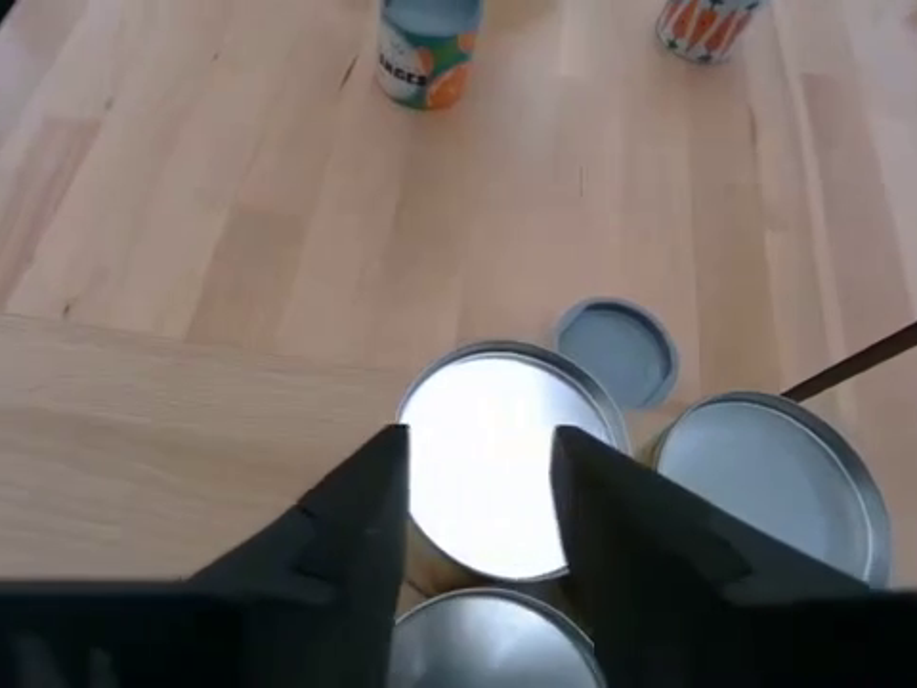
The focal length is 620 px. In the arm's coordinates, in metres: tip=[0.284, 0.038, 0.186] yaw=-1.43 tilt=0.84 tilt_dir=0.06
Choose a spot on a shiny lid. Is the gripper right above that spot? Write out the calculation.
Shiny lid: at (495, 459)
Spot straight below the gripper: (442, 515)
Error right in the picture ≈ 0.015 m
Error up in the picture ≈ 0.016 m
Picture right, in the arm's axes = (cos(yaw), sin(yaw)) = (cos(-1.43), sin(-1.43)) = (0.140, -0.990)
Picture up, in the arm's axes = (-sin(yaw), cos(yaw)) = (0.990, 0.140)
Move = error right * picture right + error up * picture up = 0.015 * (0.140, -0.990) + 0.016 * (0.990, 0.140) = (0.018, -0.013) m
Target = tip + move = (0.284, 0.038) + (0.018, -0.013) = (0.302, 0.025) m
Length of the move = sqrt(0.018^2 + (-0.013)^2) = 0.022 m
Lined up (within 0.02 m)? 0.022 >= 0.02, so no
